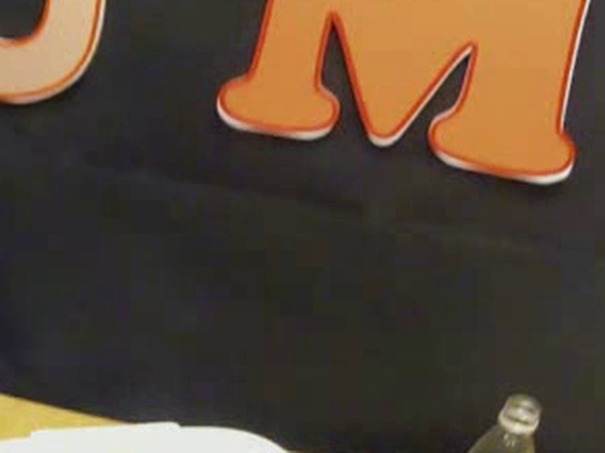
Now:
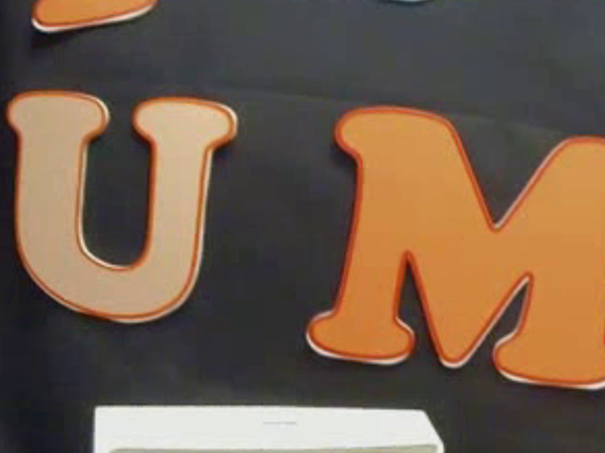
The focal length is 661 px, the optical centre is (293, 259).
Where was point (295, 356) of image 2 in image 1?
[205, 133]
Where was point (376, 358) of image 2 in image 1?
[294, 131]
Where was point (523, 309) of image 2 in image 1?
[464, 82]
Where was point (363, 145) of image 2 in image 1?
out of view
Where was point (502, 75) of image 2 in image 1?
out of view
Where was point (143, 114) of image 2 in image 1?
out of view
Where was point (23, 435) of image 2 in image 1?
out of view
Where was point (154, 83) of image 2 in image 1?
out of view
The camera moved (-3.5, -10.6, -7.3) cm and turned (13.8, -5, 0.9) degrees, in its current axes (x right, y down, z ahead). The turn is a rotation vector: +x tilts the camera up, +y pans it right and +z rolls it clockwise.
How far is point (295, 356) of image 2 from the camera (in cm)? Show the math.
Match in image 1: (205, 133)
Lens distortion: too large to triangulate
Depth ≈ 76.0 cm
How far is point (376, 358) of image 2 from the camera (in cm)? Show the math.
Match in image 1: (294, 131)
Lens distortion: too large to triangulate
Depth ≈ 73.5 cm
